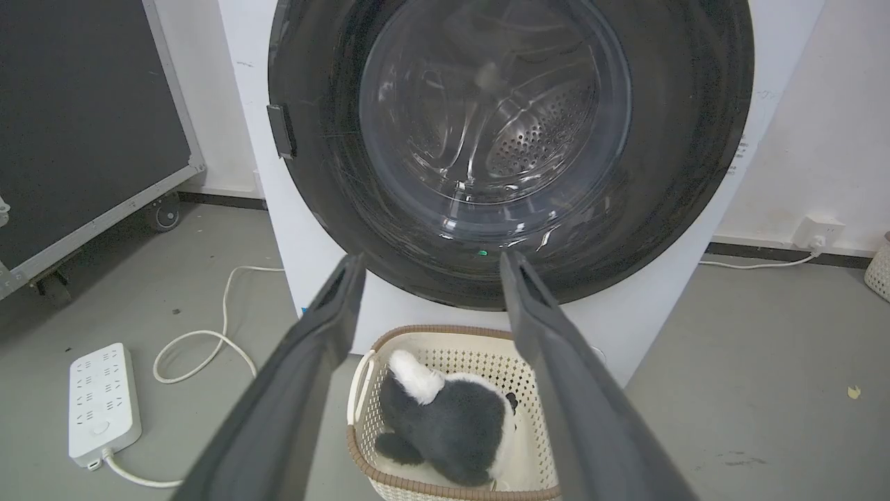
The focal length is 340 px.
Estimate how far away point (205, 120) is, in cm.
103.7
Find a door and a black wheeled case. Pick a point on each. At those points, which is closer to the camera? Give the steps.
Door: at (681, 140), depth ≈ 32.4 cm
Black wheeled case: at (84, 125), depth ≈ 74.9 cm
Comparison: 32.4 < 74.9
Closer to the camera: door
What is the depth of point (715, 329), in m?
0.77
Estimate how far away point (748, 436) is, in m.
0.56
